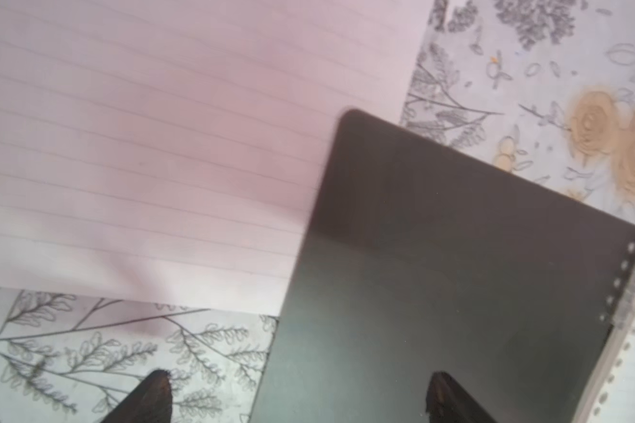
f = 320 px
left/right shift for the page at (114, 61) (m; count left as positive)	0.053
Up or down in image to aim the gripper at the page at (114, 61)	up
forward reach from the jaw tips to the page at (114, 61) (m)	0.034
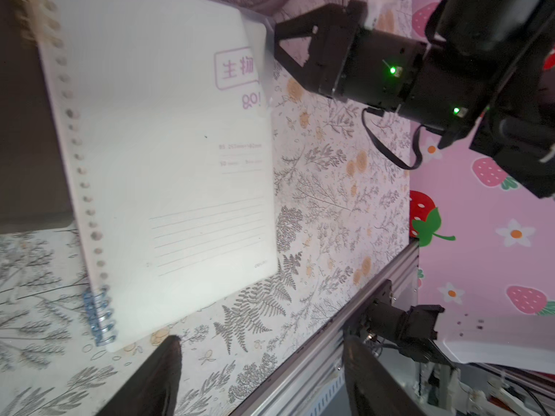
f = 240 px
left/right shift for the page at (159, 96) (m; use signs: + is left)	0.093
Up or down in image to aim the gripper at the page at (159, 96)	up
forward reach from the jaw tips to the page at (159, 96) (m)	0.163
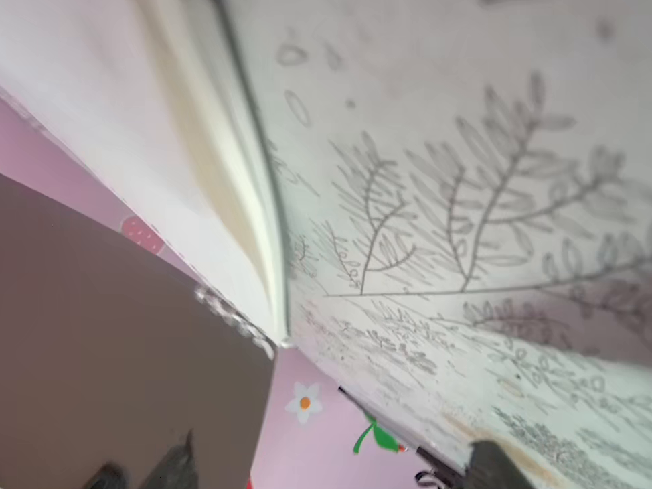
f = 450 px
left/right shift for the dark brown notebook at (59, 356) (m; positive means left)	0.162
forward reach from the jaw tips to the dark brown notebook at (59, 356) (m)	0.141
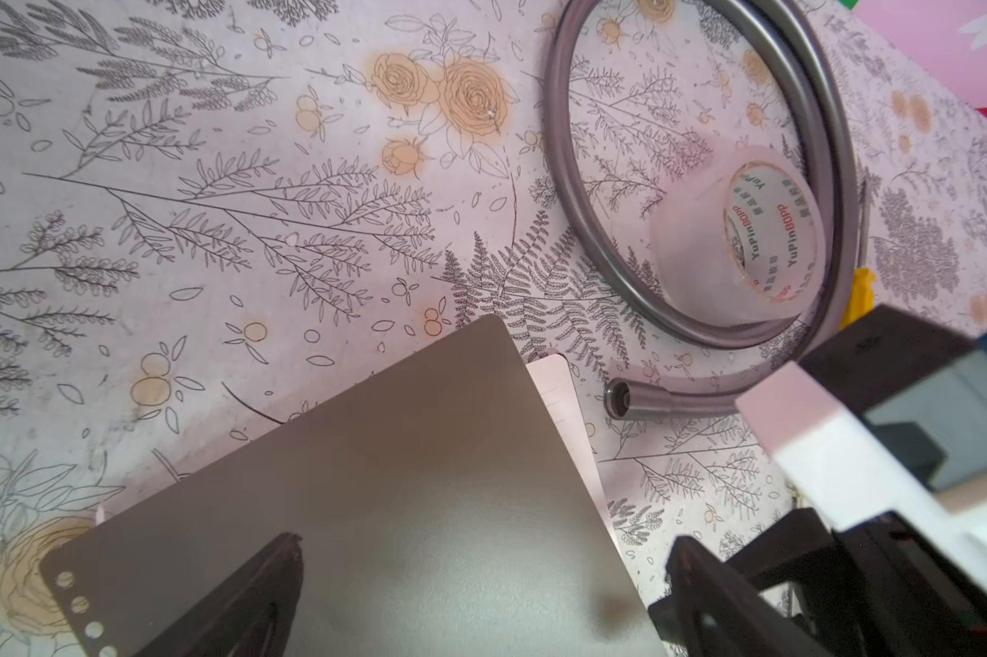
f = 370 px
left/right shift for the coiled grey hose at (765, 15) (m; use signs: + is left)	-0.205
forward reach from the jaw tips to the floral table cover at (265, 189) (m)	0.117
